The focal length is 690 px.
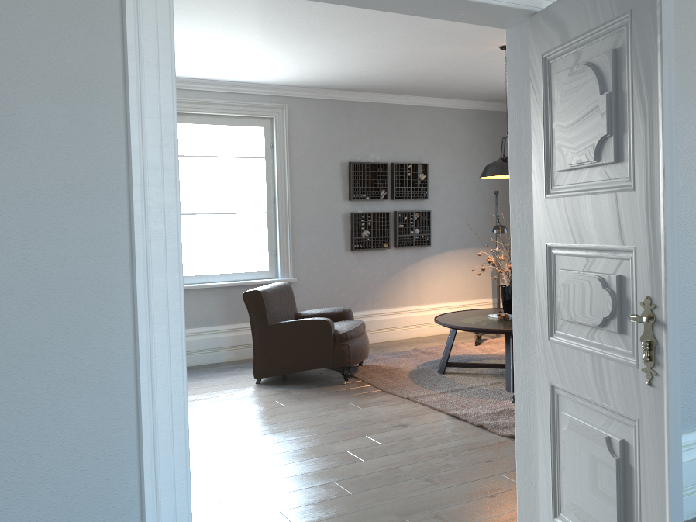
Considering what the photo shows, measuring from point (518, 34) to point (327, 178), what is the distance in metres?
4.74

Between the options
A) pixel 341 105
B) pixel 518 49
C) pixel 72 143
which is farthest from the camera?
pixel 341 105

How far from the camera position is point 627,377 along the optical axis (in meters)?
2.08

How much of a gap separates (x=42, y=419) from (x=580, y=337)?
1.68m

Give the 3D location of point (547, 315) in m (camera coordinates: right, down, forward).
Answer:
(0.74, 0.20, 2.53)

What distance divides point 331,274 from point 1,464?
18.6ft

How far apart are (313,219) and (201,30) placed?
106 inches

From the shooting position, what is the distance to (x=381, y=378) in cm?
580

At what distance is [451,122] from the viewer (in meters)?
8.04

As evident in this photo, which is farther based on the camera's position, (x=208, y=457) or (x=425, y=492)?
(x=208, y=457)

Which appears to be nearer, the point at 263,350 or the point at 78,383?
the point at 78,383

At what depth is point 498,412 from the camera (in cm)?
458

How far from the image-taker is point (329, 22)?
190 inches

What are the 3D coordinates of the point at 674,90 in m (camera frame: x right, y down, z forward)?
(0.89, -0.46, 1.84)

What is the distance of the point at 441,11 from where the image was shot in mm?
2462

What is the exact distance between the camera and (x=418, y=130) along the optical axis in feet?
25.7

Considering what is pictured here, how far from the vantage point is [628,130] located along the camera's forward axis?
202cm

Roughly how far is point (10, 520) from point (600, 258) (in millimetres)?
1839

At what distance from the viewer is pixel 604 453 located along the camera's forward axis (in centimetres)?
219

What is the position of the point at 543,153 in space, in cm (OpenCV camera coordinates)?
(72, -39, 250)

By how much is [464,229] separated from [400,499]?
5.26m

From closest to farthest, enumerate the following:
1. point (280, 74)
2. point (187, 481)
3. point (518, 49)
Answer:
point (187, 481) → point (518, 49) → point (280, 74)

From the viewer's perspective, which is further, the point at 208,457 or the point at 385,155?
the point at 385,155
